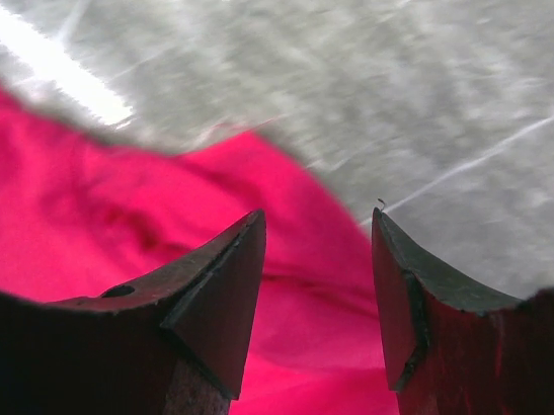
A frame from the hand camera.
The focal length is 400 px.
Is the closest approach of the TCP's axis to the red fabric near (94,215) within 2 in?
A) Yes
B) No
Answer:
B
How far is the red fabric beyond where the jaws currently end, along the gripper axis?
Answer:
0.4 in
